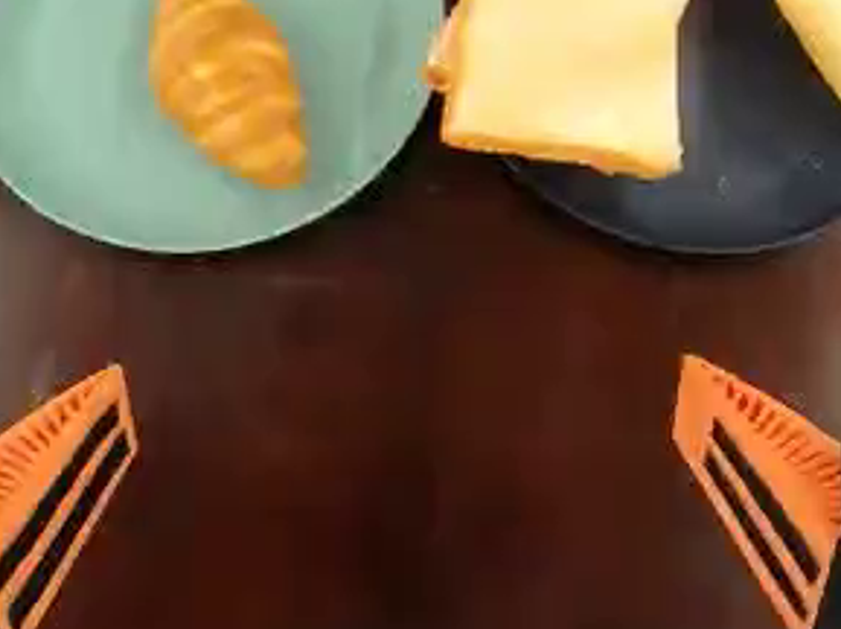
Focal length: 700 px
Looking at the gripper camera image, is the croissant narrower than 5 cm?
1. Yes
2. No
2
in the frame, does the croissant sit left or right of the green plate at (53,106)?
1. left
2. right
2
